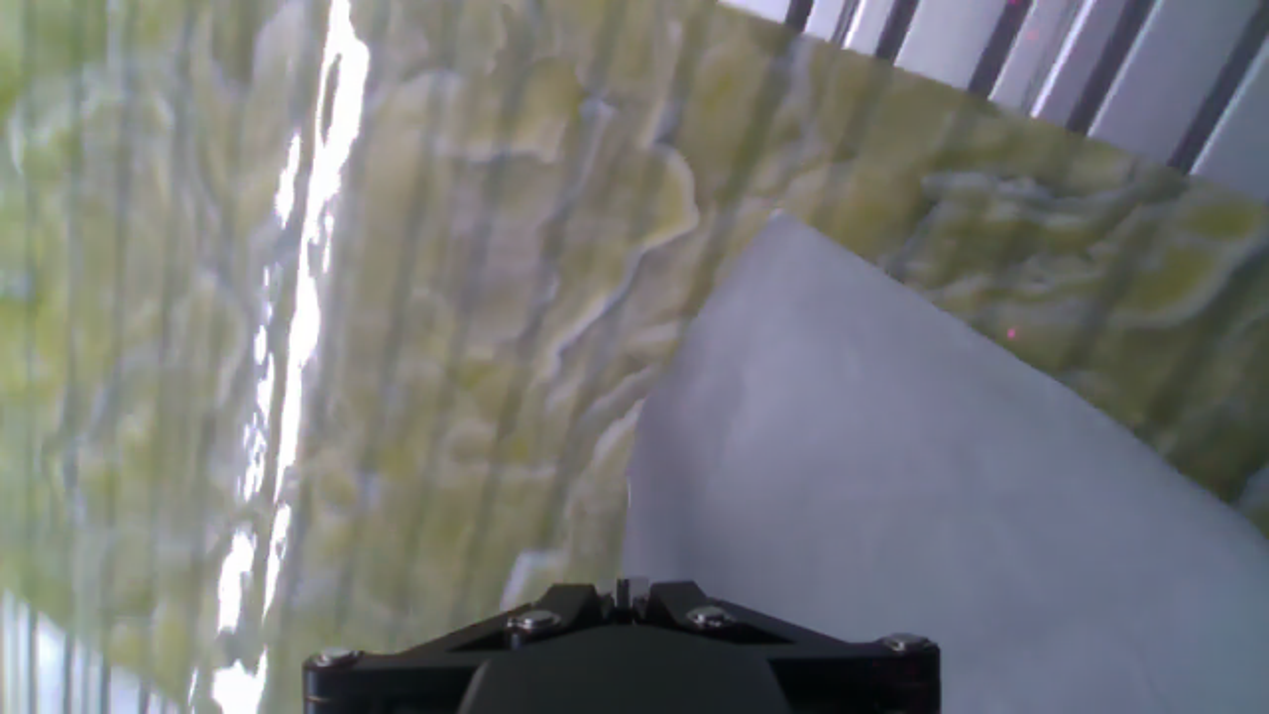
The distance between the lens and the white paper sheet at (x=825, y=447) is 367 mm.
